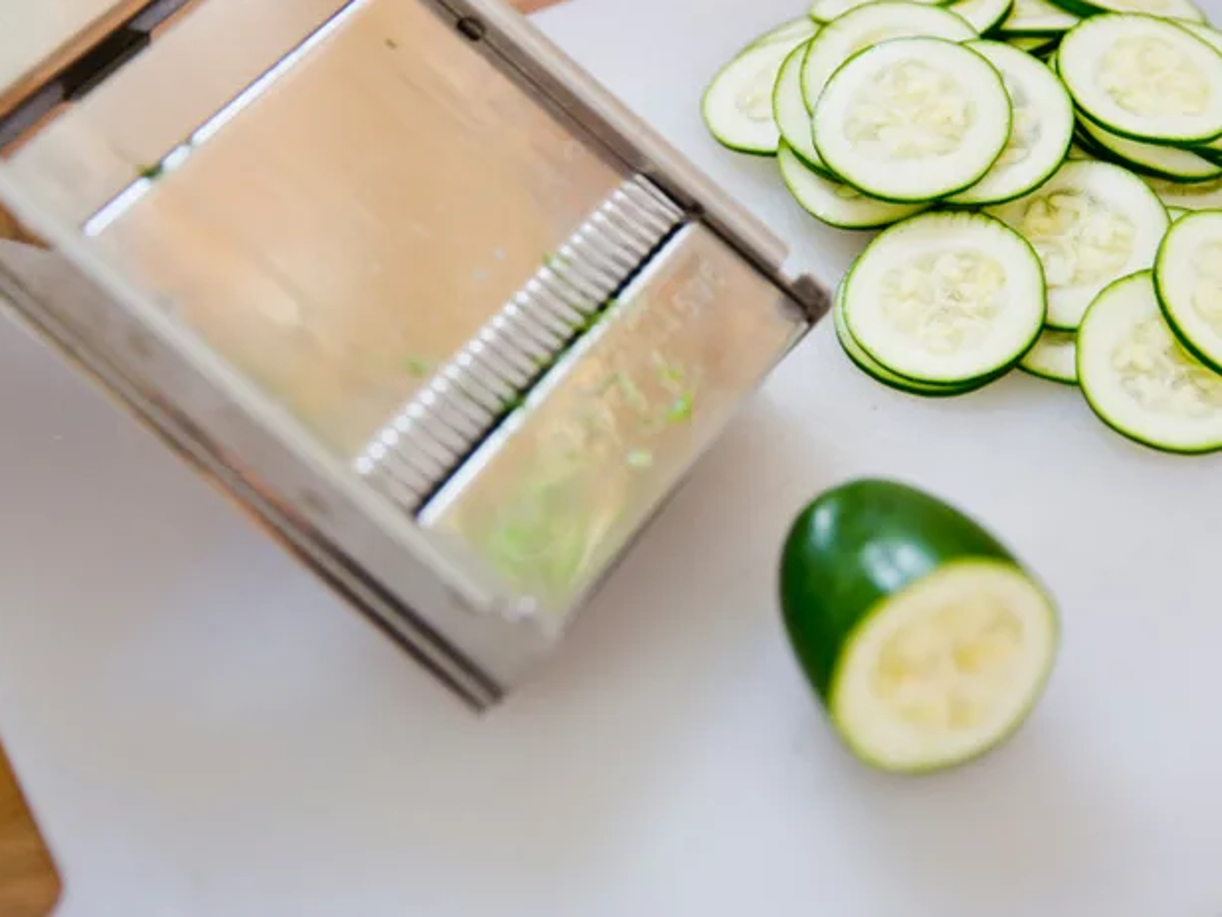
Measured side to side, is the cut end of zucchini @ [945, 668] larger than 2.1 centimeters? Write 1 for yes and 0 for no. 1
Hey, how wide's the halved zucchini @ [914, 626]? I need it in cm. 4.9
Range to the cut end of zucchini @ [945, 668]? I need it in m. 0.417
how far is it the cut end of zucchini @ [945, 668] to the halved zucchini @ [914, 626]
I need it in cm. 1.7
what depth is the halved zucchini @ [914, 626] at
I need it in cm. 40.6
